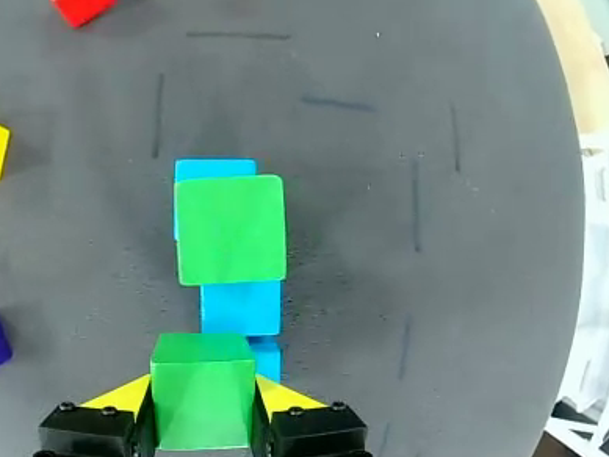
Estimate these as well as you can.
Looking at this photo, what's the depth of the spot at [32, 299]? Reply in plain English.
The spot at [32, 299] sits 0.120 m from the camera.
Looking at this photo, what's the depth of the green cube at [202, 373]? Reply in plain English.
The green cube at [202, 373] sits 0.078 m from the camera.
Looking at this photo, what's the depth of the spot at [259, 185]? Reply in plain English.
The spot at [259, 185] sits 0.088 m from the camera.
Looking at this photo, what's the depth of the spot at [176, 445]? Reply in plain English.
The spot at [176, 445] sits 0.075 m from the camera.
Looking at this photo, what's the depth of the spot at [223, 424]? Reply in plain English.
The spot at [223, 424] sits 0.079 m from the camera.
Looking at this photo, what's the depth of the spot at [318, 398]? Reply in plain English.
The spot at [318, 398] sits 0.154 m from the camera.
